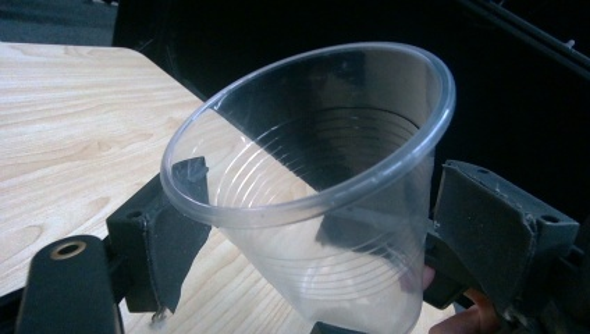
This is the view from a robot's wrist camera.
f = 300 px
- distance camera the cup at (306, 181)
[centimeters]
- 11.2 centimeters
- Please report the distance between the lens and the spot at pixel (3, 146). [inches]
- 9.6 inches
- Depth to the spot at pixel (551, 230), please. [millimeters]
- 61 millimeters
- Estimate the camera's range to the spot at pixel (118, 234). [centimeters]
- 6.8 centimeters
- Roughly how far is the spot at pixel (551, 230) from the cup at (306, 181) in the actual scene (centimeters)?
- 7.0 centimeters
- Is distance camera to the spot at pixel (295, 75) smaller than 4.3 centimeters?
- no
